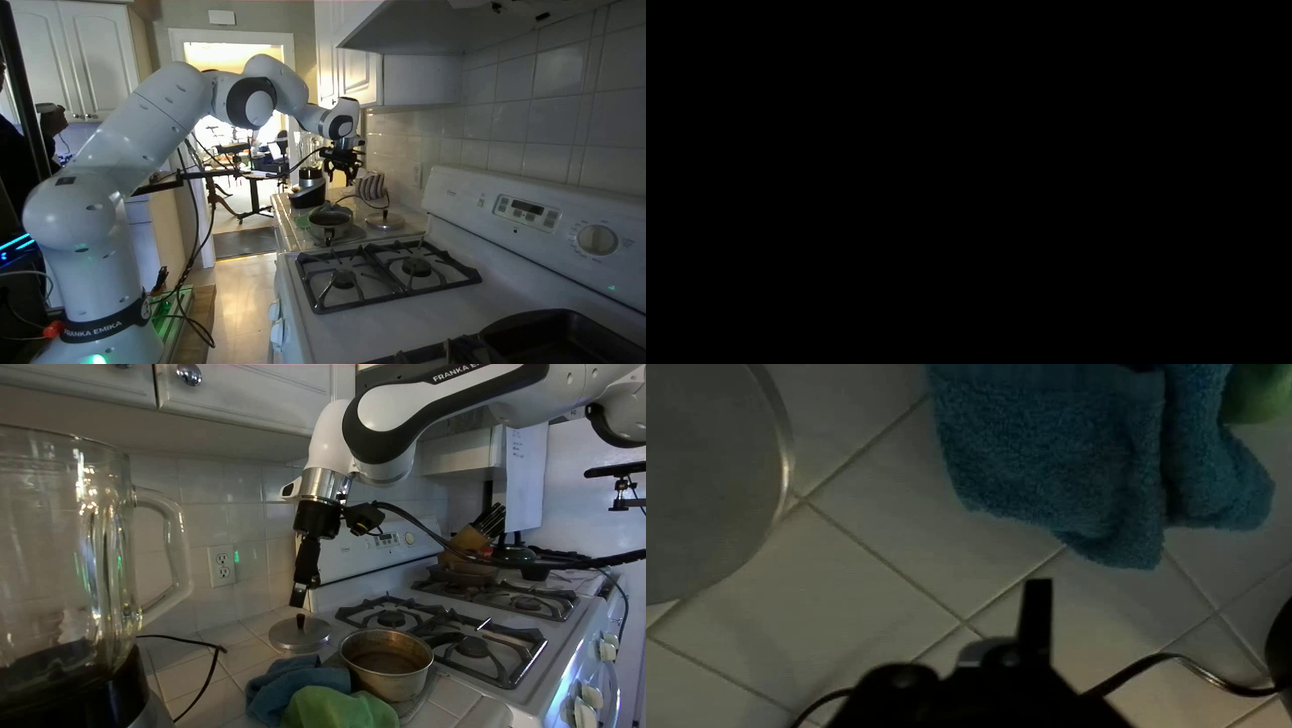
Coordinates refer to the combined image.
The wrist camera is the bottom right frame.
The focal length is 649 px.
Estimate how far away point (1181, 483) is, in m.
0.276
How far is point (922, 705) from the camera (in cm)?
10.8
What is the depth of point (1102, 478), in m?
0.277
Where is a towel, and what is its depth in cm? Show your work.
Pixel: (1062, 442)
Edges: (930, 390), (1225, 390)
Apparent span = 1225 - 930 = 295 px
True span ≈ 11.3 cm
Distance from the camera = focal length * true span / apparent span = 649 * 11.3 / 295 = 24.9 cm
